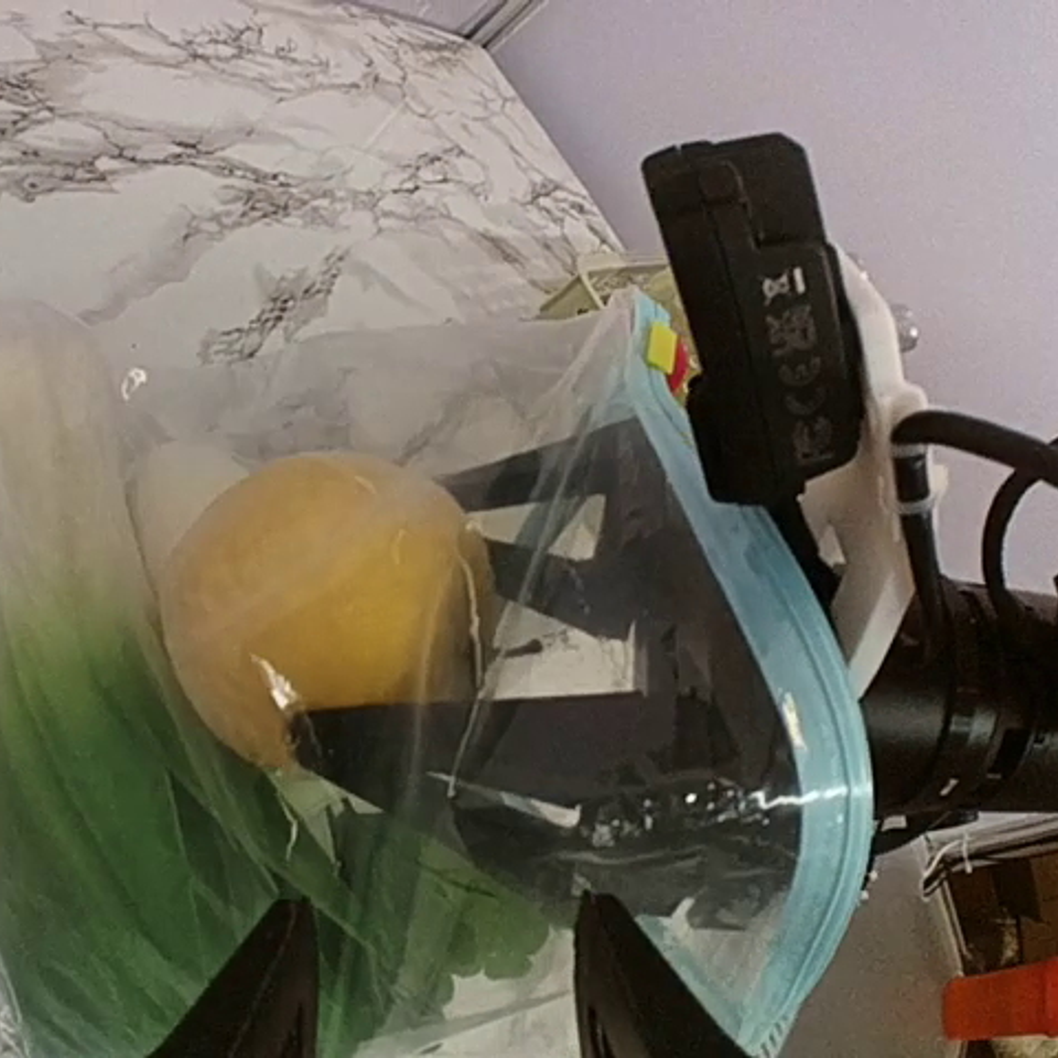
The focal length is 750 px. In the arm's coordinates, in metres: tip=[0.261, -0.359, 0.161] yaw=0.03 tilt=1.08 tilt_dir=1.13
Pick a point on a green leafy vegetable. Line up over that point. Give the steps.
Green leafy vegetable: pixel (84, 794)
Where the gripper would land: (127, 902)
Gap right in the image ≈ -0.029 m
Gap up in the image ≈ 0.025 m
Image right, in the arm's axes = (cos(yaw), sin(yaw)) = (cos(0.03), sin(0.03)) = (1.000, 0.030)
Image up, in the arm's axes = (-sin(yaw), cos(yaw)) = (-0.030, 1.000)
Move = gap right × image right + gap up × image up = -0.029 × (1.000, 0.030) + 0.025 × (-0.030, 1.000) = (-0.030, 0.024) m
Target = tip + move = (0.261, -0.359) + (-0.030, 0.024) = (0.231, -0.335) m
Distance to move = √((-0.030)² + 0.024²) = 0.038 m
Lined up before moving (within 0.02 m)? 0.038 ≥ 0.02, so no
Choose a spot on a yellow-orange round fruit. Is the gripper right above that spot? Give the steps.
Yellow-orange round fruit: pixel (309, 594)
Where the gripper would land: (127, 902)
Gap right in the image ≈ -0.007 m, ignoring height (the point only appears right of the landing spot because of the viewpoint)
Gap up in the image ≈ 0.060 m
Image right, in the arm's axes = (cos(yaw), sin(yaw)) = (cos(0.03), sin(0.03)) = (1.000, 0.030)
Image up, in the arm's axes = (-sin(yaw), cos(yaw)) = (-0.030, 1.000)
Move = gap right × image right + gap up × image up = -0.007 × (1.000, 0.030) + 0.060 × (-0.030, 1.000) = (-0.009, 0.060) m
Target = tip + move = (0.261, -0.359) + (-0.009, 0.060) = (0.252, -0.299) m
Distance to move = √((-0.009)² + 0.060²) = 0.061 m
Lined up (within 0.02 m)? 0.061 ≥ 0.02, so no
